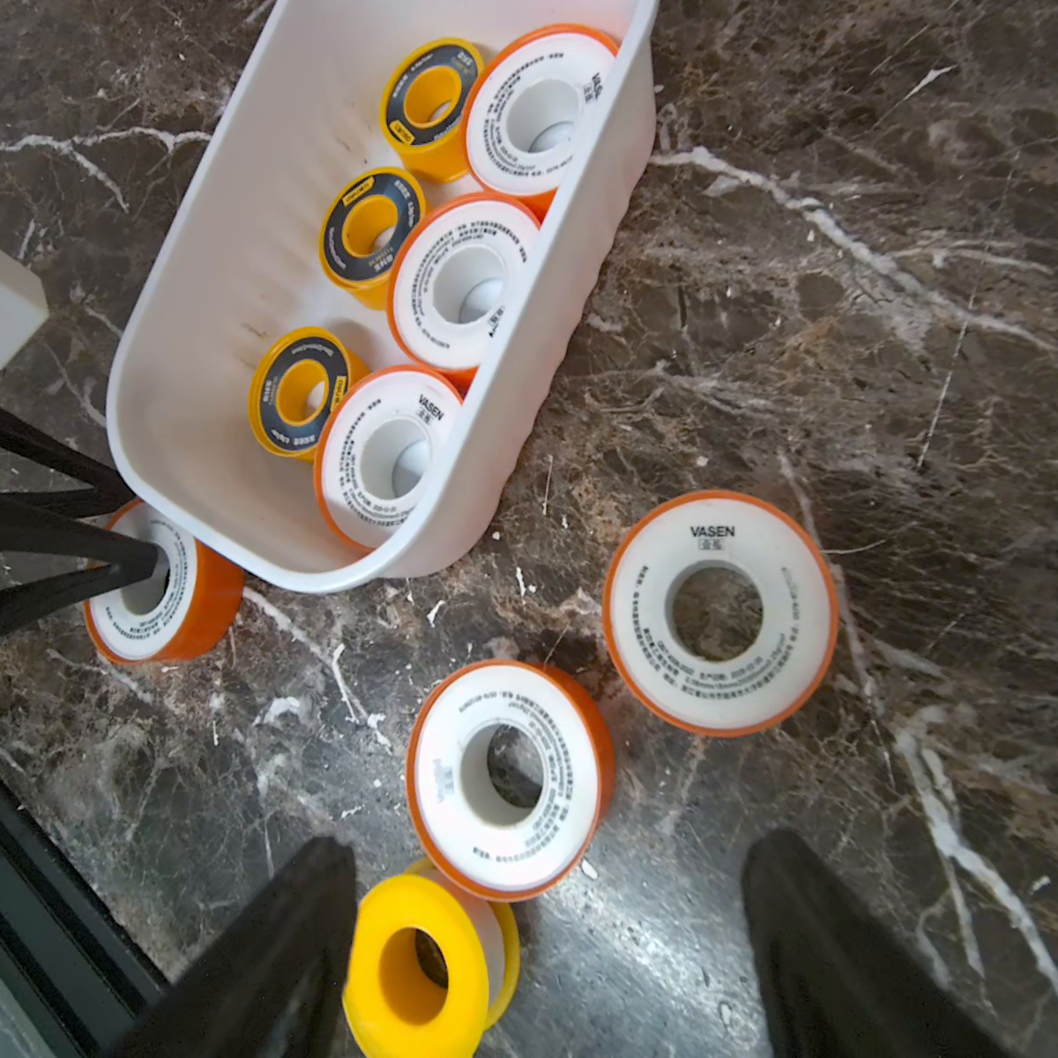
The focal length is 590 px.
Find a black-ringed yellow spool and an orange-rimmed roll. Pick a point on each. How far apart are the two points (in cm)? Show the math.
Black-ringed yellow spool: pixel (372, 218), depth ≈ 27.3 cm
Orange-rimmed roll: pixel (508, 850), depth ≈ 19.6 cm
Difference in the image plane ≈ 24.2 cm
Depth difference = 27.3 - 19.6 = 7.7 cm
Straight-line distance = √(difference in the image plane² + depth difference²) = √(24.2² + 7.7²) = 25.4 cm
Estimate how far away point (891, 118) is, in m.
0.220
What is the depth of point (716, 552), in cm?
19.1
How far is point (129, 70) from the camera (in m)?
0.383
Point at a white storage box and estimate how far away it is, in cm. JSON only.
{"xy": [237, 284], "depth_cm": 26.3}
